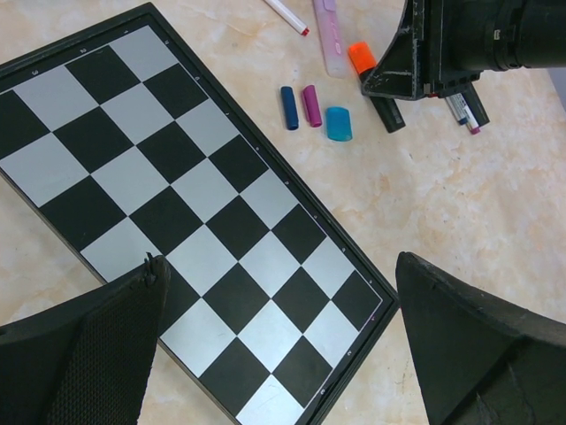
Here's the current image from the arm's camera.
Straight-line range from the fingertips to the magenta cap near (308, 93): 26.8 cm.
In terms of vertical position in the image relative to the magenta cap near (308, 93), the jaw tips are further down.
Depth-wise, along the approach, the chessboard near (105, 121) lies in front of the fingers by 13.0 cm.
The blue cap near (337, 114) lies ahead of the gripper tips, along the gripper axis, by 24.0 cm.
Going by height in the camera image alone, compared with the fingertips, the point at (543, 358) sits lower.
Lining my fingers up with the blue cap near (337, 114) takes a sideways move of 5.2 cm to the right.
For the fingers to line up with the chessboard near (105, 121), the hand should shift 12.1 cm to the left.
